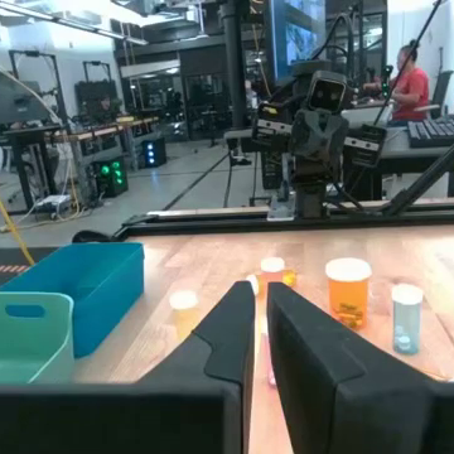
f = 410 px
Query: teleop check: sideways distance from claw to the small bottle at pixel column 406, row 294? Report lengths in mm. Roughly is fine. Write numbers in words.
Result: One hundred fifty-six millimetres right
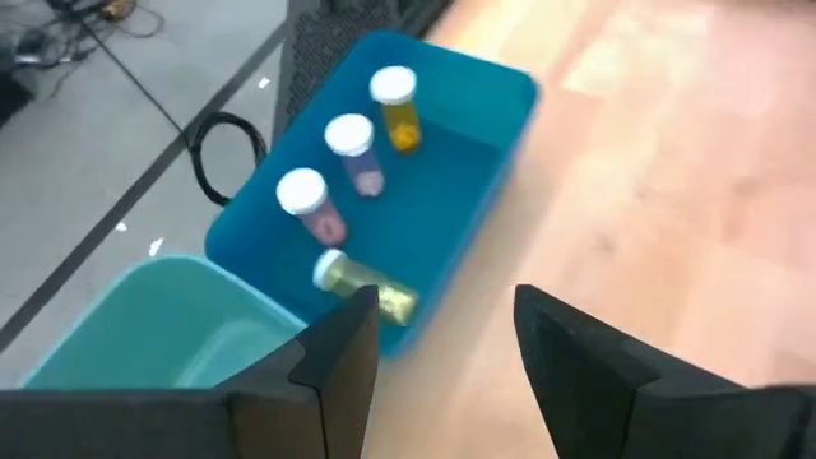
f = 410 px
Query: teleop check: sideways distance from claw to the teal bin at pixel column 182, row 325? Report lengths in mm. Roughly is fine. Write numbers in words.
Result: One hundred forty-five millimetres left
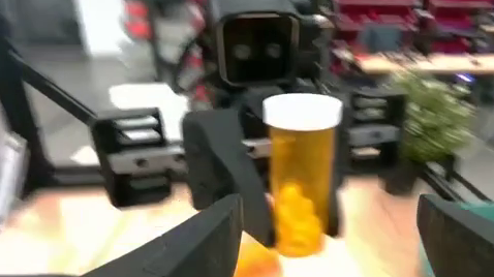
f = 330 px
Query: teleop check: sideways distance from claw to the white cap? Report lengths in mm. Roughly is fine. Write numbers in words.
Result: Ten millimetres left
